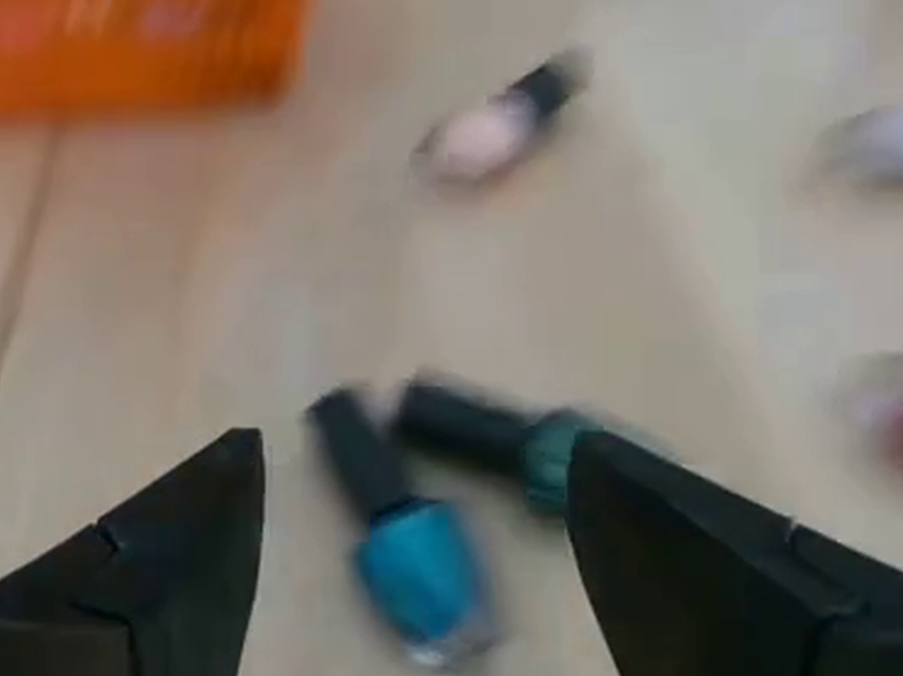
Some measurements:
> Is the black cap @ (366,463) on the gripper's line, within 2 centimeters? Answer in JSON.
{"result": false}
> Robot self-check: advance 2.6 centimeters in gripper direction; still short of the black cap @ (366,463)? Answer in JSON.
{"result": true}
